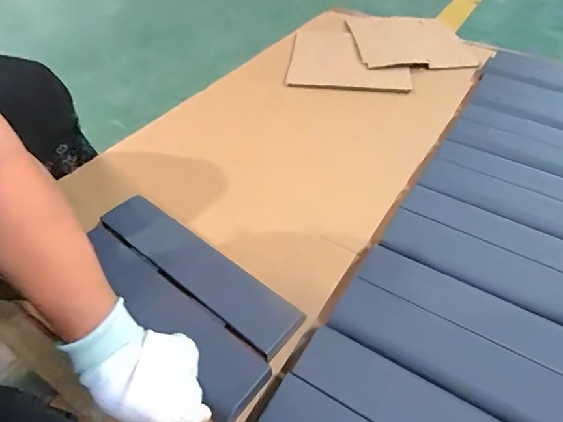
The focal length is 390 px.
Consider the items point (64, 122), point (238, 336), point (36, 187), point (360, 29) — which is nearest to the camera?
point (36, 187)

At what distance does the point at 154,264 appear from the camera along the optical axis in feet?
1.73

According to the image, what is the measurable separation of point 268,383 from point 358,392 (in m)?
0.10

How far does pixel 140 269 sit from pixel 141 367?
0.18 meters

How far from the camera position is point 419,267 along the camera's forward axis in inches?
20.27

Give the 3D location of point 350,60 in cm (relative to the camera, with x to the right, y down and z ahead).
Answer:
(17.4, -37.9, 96.7)

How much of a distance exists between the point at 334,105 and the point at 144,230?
2.119ft

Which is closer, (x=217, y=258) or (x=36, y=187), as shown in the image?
(x=36, y=187)

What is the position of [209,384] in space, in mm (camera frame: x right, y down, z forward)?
(-76, 184, 418)

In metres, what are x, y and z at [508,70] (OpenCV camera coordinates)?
(0.529, -0.329, 0.871)

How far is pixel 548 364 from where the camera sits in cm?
41.6

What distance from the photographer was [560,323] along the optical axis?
1.479ft

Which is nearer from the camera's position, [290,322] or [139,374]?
[139,374]

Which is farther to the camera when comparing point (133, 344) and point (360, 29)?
point (360, 29)

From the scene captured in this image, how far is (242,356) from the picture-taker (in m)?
0.44

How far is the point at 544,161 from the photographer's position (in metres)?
0.65

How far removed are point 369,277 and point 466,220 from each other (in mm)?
189

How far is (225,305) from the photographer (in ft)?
1.57

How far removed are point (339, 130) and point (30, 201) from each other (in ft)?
2.72

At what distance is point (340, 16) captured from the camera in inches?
44.75

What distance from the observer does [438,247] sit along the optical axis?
533 millimetres

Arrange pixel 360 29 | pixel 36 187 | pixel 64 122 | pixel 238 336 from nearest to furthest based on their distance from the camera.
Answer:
pixel 36 187
pixel 238 336
pixel 64 122
pixel 360 29

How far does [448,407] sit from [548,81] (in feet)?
2.57
